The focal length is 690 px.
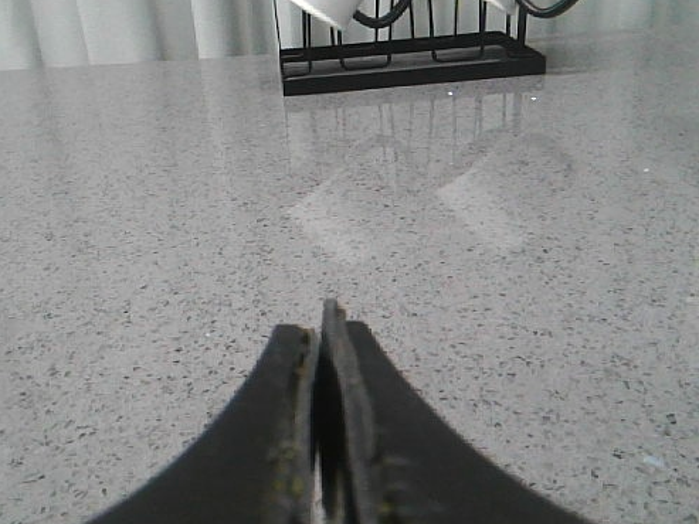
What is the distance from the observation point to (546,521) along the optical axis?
0.219 feet

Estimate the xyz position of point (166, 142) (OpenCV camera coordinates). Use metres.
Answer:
(-0.132, -0.087, 0.494)

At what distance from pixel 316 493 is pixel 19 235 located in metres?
0.253

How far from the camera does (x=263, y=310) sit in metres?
0.289

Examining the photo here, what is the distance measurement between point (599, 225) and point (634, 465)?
0.516 ft

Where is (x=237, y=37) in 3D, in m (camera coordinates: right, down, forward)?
(-0.123, -0.248, 0.748)

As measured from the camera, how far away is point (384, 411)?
8.8 centimetres

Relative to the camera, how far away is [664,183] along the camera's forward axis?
38.1 cm

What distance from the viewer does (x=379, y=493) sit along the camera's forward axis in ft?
0.232

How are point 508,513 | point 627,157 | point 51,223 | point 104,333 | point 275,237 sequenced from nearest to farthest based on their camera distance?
point 508,513 → point 104,333 → point 275,237 → point 51,223 → point 627,157

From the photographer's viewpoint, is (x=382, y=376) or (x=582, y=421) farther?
(x=582, y=421)

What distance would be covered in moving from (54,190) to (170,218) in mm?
98

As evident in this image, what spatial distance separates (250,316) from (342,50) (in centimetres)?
46.2

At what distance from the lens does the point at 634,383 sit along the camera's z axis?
0.786 feet

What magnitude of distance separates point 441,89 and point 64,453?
1.441 ft

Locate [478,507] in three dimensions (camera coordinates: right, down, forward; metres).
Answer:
(0.012, 0.023, 0.068)

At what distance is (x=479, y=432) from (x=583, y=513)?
0.038m

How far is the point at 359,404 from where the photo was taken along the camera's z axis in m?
0.090

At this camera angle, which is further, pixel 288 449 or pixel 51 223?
pixel 51 223

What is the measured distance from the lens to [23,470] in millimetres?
216

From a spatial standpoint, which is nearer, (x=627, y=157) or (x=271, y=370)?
(x=271, y=370)

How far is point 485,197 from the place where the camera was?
0.378 meters

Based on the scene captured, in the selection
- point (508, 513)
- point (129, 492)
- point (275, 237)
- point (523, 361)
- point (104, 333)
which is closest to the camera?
point (508, 513)
